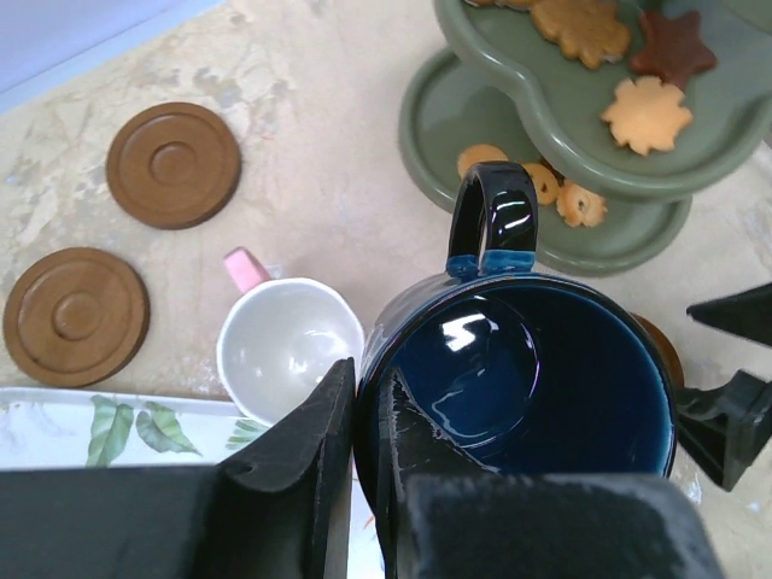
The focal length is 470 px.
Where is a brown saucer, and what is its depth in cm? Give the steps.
Pixel: (76, 319)
Edges: (76, 249), (76, 386)
Span in pixels = 386 − 249 = 137 px
Real span ≈ 10.8 cm
Distance = focal length × real span / span in pixels = 470 × 10.8 / 137 = 37.1 cm
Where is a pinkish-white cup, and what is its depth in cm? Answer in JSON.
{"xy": [287, 328], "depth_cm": 31.2}
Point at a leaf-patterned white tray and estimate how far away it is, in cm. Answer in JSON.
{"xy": [52, 428], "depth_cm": 35.2}
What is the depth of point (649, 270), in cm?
38.1
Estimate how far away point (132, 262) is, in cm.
38.0
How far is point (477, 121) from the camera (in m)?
0.396
